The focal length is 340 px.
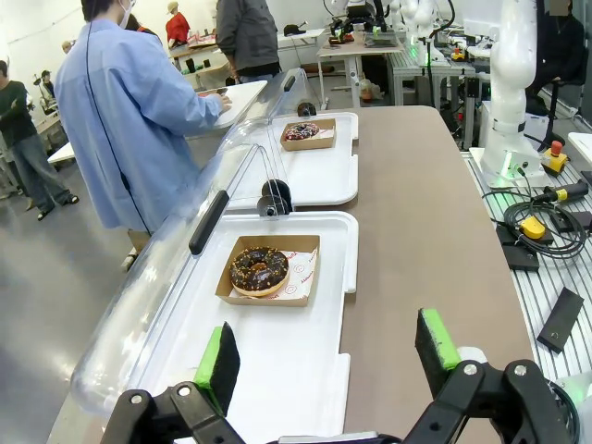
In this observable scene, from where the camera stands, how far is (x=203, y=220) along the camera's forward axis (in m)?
0.334

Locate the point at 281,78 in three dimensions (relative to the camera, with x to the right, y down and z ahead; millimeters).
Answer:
(-34, -364, 768)

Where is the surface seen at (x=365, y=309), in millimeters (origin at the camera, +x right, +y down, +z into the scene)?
(99, 117, 459)

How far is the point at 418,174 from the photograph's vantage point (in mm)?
694

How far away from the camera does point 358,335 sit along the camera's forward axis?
428mm

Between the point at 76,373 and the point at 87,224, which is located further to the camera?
the point at 87,224

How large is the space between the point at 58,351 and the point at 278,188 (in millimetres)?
1833

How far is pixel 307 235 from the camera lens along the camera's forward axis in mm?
581

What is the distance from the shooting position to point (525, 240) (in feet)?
2.093

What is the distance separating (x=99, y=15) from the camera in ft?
2.193

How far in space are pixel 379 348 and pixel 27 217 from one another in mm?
4050

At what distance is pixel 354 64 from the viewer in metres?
2.142

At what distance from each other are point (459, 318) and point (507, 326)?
0.240 ft

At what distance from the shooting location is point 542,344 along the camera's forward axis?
0.474m

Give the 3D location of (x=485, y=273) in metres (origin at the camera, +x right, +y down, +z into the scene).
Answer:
(0.296, 0.073, 0.464)

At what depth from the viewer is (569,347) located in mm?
445

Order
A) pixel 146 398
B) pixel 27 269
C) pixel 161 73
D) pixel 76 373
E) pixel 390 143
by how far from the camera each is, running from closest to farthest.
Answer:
pixel 146 398
pixel 76 373
pixel 161 73
pixel 390 143
pixel 27 269

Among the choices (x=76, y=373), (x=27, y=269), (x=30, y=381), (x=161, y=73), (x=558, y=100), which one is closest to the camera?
(x=76, y=373)

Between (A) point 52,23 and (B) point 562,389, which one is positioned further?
(A) point 52,23

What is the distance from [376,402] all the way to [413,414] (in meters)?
0.047

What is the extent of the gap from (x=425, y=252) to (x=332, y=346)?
22.5 centimetres

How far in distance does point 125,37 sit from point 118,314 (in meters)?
0.680

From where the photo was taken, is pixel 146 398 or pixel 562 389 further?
pixel 562 389
